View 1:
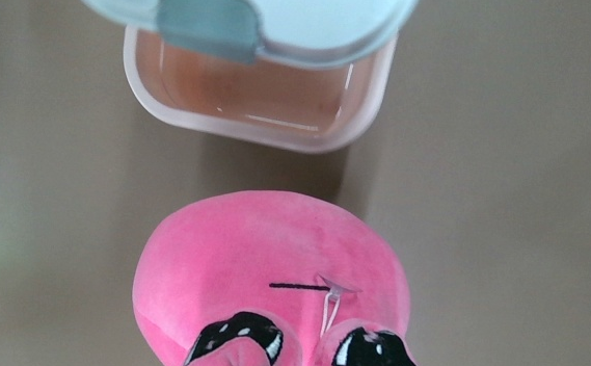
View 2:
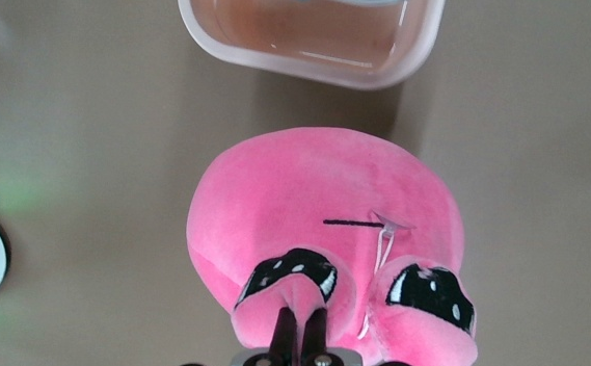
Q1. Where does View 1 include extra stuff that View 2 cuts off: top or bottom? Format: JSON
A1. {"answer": "top"}

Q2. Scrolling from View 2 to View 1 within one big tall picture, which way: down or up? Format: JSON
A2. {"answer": "up"}

